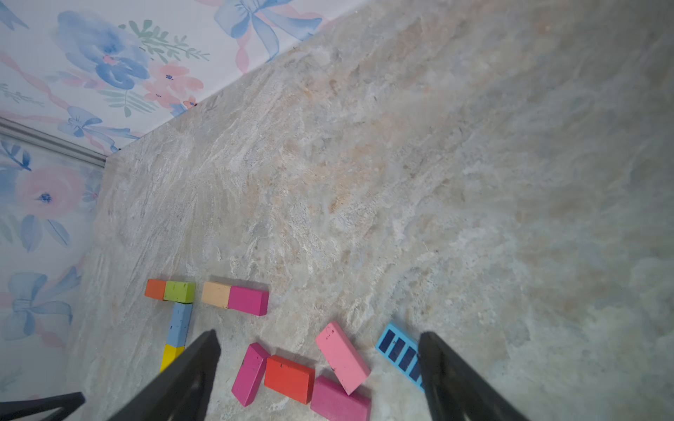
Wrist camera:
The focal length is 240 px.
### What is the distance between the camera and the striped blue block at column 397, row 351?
~0.233 meters

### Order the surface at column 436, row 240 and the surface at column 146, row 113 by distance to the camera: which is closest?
the surface at column 436, row 240

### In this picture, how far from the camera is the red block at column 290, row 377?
~0.276 meters

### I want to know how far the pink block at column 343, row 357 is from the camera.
~0.254 meters

